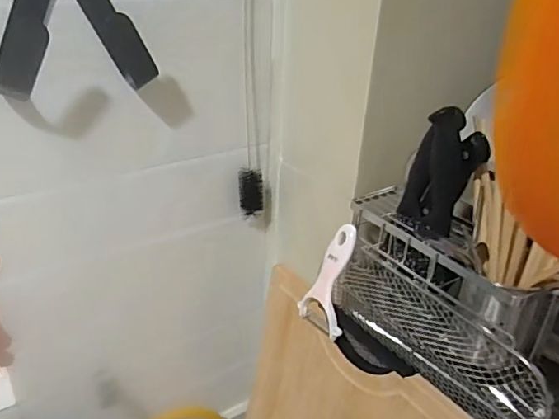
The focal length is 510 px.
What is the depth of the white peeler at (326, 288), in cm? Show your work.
Opposite edges: (348, 223), (330, 340)
True size ~ 13.2 cm
Apparent size = sqrt((348 - 330)**2 + (340 - 223)**2) = 118 px
Depth = focal length * true size / apparent size = 510 * 13.2 / 118 = 57.1 cm
